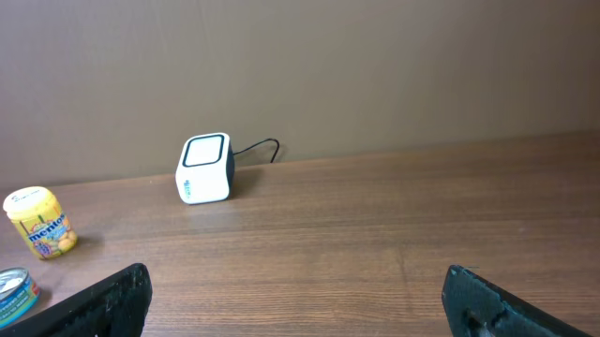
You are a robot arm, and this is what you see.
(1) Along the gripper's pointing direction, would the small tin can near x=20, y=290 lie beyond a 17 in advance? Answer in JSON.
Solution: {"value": false}
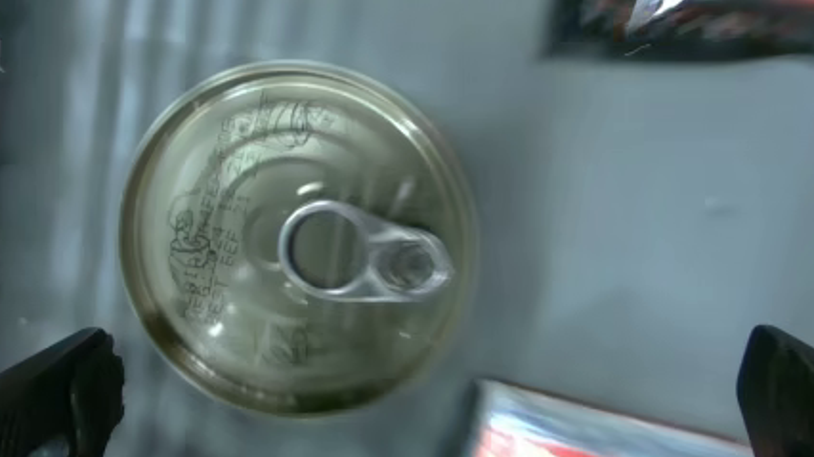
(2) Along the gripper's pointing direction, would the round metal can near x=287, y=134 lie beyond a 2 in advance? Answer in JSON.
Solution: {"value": true}
